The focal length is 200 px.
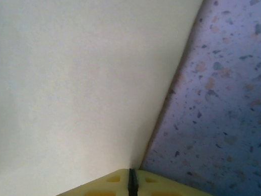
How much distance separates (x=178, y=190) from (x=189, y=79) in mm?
41

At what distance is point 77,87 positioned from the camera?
0.09 m

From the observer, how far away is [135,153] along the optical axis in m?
0.09

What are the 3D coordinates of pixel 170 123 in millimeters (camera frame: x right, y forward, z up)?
(16, 82, -11)

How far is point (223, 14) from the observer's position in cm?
6.8

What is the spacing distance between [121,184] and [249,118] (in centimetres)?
5.1

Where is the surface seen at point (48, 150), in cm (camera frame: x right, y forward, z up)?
(-4.4, 10.4, -2.8)

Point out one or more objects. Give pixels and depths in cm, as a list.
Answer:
- paper (69, 74): 9.3 cm

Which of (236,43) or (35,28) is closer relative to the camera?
(236,43)

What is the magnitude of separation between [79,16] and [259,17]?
0.221ft

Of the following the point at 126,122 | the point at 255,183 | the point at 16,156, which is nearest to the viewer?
the point at 255,183

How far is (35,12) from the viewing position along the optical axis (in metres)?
0.09

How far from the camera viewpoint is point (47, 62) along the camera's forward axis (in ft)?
0.32

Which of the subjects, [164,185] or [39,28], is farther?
[39,28]

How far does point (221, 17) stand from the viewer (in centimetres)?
6.8

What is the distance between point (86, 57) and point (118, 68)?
0.02m

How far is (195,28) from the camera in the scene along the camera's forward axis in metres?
0.07

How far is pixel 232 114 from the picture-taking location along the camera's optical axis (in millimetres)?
68
